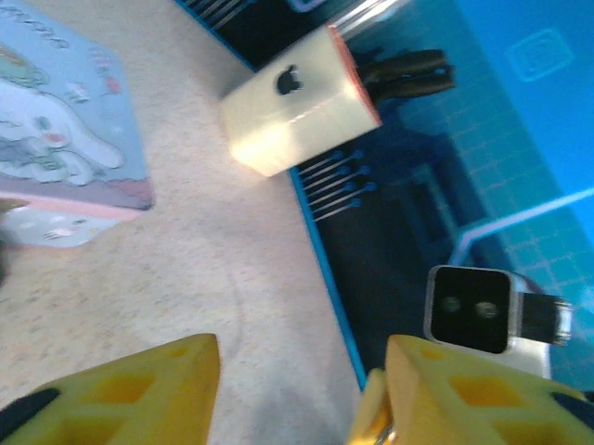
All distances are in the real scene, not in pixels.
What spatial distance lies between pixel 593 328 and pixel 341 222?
0.430m

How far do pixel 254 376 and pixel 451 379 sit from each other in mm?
341

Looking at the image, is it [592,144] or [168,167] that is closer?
[168,167]

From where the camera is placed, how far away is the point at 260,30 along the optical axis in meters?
0.728

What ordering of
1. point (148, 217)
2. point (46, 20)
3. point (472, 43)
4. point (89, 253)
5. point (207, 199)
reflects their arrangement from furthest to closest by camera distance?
point (472, 43) → point (207, 199) → point (148, 217) → point (89, 253) → point (46, 20)

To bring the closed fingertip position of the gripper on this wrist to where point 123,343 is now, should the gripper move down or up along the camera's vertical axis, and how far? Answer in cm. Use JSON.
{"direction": "down", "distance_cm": 5.5}

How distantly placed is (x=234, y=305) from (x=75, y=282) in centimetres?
17.6

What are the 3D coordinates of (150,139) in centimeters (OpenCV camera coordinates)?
(-15.5, -8.7, 38.1)

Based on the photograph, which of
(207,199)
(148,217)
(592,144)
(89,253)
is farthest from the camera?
(592,144)

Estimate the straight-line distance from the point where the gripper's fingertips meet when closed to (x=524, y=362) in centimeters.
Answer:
13.3

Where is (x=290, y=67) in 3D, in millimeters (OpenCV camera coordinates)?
(-8, -216, 503)

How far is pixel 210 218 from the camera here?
0.421m

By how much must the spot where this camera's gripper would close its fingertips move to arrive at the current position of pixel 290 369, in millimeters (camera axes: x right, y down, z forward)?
(-10, 145, 344)

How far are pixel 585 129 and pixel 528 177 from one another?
0.107m

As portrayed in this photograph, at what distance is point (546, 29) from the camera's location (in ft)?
1.992

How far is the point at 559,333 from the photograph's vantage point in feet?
0.545

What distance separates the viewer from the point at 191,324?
32.7 cm

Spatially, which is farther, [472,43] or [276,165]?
[472,43]

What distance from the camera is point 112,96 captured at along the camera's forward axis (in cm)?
24.3

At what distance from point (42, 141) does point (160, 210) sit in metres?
0.169

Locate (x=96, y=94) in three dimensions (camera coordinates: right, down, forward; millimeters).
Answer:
(-129, -83, 231)

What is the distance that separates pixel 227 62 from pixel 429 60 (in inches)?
14.50

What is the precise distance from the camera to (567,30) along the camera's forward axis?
1.947 feet

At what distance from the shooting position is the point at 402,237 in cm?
66.8

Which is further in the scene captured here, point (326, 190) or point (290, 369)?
point (326, 190)

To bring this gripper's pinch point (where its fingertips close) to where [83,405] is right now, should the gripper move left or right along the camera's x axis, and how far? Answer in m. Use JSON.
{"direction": "left", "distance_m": 0.037}

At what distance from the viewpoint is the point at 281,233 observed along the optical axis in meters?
0.573
